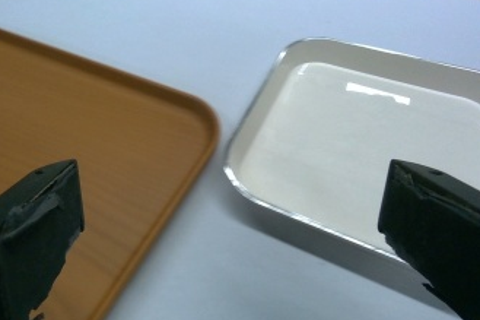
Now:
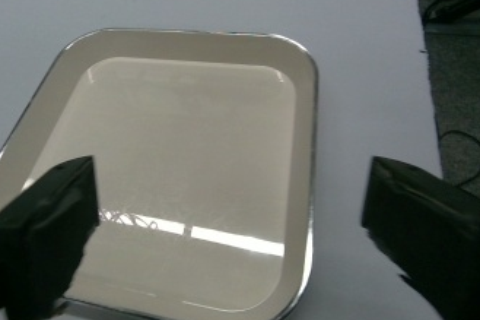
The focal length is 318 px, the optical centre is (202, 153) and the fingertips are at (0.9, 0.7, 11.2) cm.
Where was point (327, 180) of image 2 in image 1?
out of view
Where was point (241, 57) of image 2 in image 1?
[447, 87]
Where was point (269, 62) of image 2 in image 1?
[476, 97]
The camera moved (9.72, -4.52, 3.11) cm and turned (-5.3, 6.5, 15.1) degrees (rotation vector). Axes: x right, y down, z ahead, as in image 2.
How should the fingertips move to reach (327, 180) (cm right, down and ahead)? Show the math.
Match in image 1: out of view, so can't triangulate
Depth by eye ≈ 15.6 cm
Right of the camera = (x − centre x) × depth ÷ focal length = (327 − 202) × 15.6 ÷ 318 = 6.1 cm
Down from the camera = (y − centre y) × depth ÷ focal length = (180 − 153) × 15.6 ÷ 318 = 1.3 cm
From the fingertips = (right, down, depth) − fingertips = (6.1, 1.3, 15.6) − (0.9, 0.7, 11.2) = (5.2, 0.6, 4.4) cm
Would the fingertips close on that exact spot? no
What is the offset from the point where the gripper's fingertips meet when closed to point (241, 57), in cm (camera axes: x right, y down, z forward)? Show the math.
Match in image 1: (447, 87)
Lens distortion: small
Without the rotation = (447, 87) rotated by (5.3, -6.5, -15.1) degrees = (373, 7)
Disparity in x = 373 − 241 = 132 px
Pixels from centre = 373 − 202 = 171 px
Depth = (focal length × move right − pixels from centre × move ahead) ÷ disparity = (318 × 9.72 − 171 × 3.11) ÷ 132 = (3090.96 − 531.81) ÷ 132 = 2559.15 ÷ 132 = 19.4 cm
Right of the camera = (x − centre x) × depth ÷ focal length = (241 − 202) × 19.4 ÷ 318 = 2.4 cm
Down from the camera = (y − centre y) × depth ÷ focal length = (57 − 153) × 19.4 ÷ 318 = -5.9 cm
From the fingertips = (right, down, depth) − fingertips = (2.4, -5.9, 19.4) − (0.9, 0.7, 11.2) = (1.5, -6.6, 8.2) cm
Would the fingertips close on that exact spot? no
